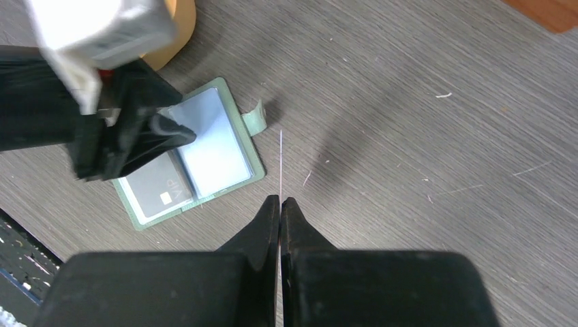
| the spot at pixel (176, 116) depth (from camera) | 287 millimeters |
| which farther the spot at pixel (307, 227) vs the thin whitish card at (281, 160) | The thin whitish card at (281, 160) |
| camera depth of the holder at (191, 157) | 290 millimeters |
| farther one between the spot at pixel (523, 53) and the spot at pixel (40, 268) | The spot at pixel (40, 268) |
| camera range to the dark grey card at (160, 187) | 290 millimeters |
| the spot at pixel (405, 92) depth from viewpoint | 251 millimeters |
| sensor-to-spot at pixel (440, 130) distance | 249 millimeters |
